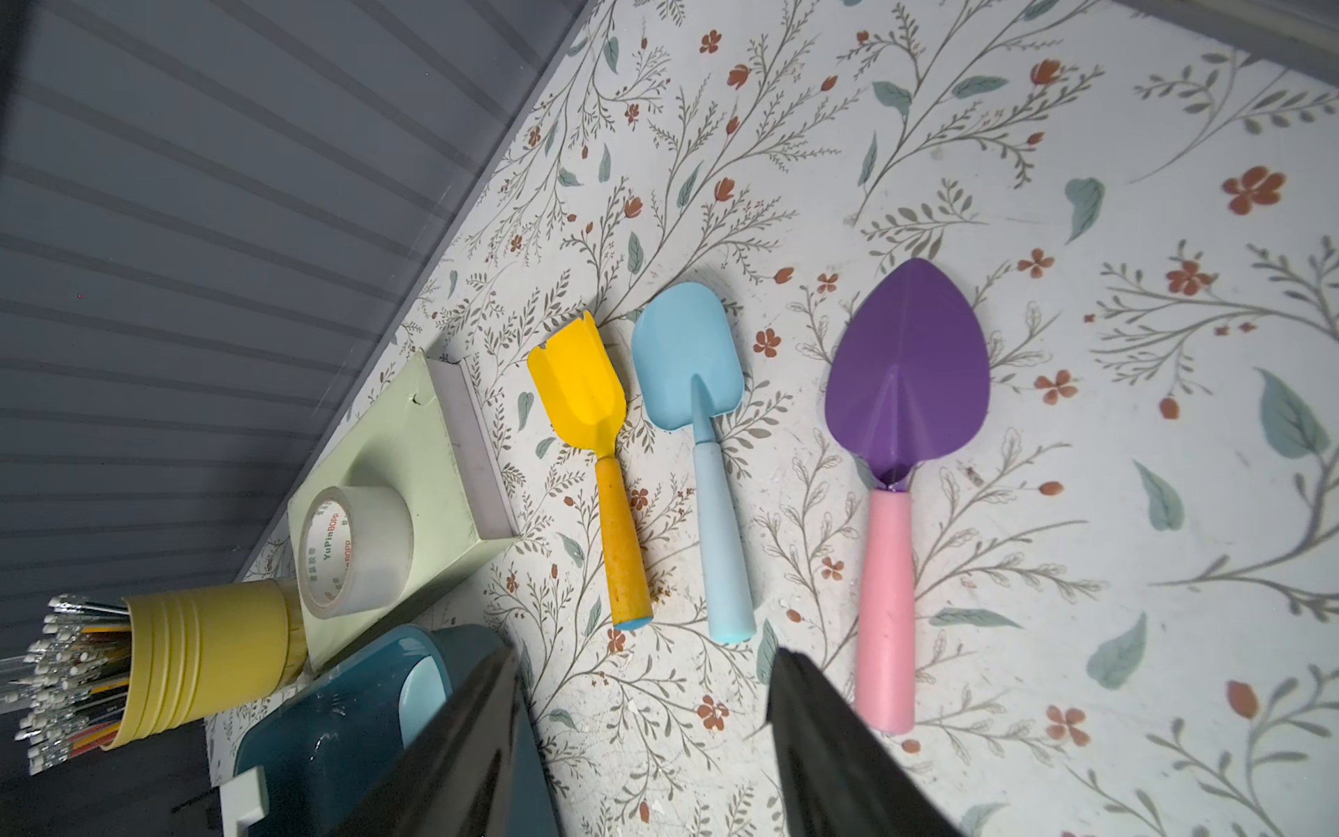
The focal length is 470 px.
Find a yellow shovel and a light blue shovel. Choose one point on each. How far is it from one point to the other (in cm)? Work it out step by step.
Yellow shovel: at (574, 376), depth ≈ 35.3 cm
Light blue shovel: at (685, 358), depth ≈ 30.6 cm
Gap in the image plane ≈ 8.1 cm
Depth gap = 35.3 − 30.6 = 4.7 cm
Distance = √(gap in the image plane² + depth gap²) = √(8.1² + 4.7²) = 9.4 cm
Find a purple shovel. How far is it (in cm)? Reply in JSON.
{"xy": [909, 381], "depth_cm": 22.2}
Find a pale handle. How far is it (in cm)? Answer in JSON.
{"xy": [886, 643], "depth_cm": 21.3}
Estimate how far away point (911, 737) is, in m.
0.223
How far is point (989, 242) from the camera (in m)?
0.231
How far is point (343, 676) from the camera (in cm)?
37.9
